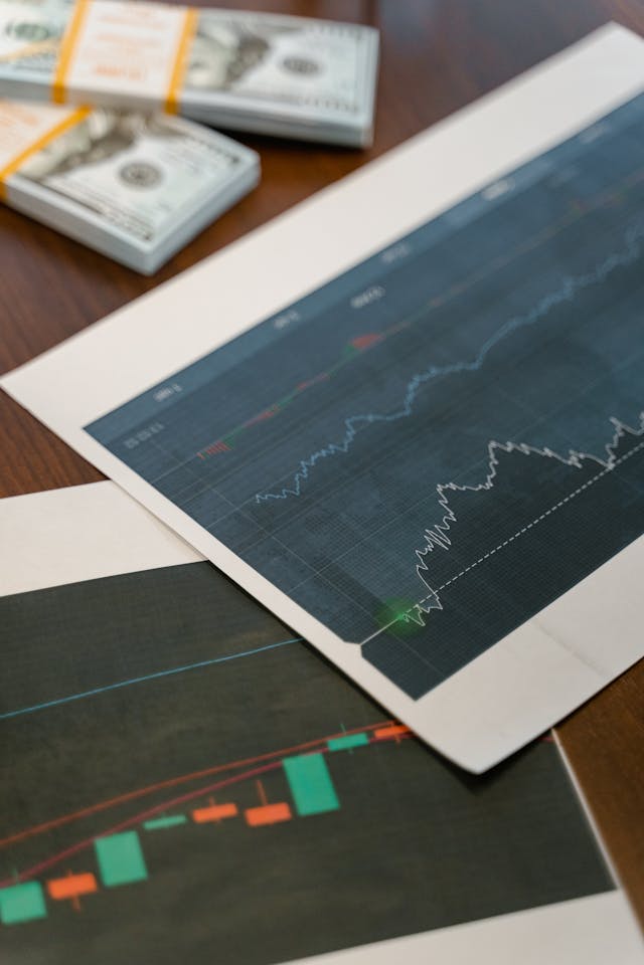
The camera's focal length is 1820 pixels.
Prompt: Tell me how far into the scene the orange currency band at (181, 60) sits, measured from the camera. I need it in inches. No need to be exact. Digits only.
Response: 31

